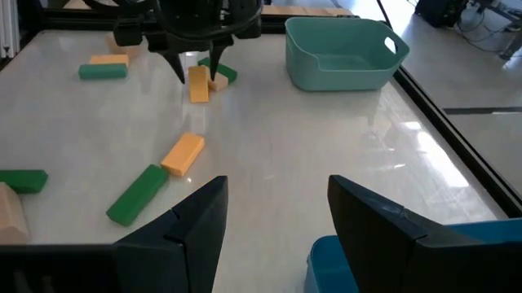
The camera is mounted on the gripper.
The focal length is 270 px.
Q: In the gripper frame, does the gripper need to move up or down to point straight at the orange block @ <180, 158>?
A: down
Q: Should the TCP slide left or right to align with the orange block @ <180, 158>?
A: left
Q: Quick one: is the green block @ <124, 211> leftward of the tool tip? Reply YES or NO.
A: YES
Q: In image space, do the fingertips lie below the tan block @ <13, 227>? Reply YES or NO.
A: NO
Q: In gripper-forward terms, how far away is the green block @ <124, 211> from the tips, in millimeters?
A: 139 mm
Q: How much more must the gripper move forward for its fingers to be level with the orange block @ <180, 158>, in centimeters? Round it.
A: 21 cm
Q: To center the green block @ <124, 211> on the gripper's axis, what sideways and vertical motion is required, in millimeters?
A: left 153 mm / down 108 mm
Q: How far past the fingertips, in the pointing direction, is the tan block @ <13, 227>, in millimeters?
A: 106 mm
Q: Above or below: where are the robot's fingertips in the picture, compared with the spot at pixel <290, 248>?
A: above
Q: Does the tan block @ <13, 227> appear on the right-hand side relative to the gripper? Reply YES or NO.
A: NO
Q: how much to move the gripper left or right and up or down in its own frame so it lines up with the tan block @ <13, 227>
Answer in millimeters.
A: left 240 mm / down 104 mm
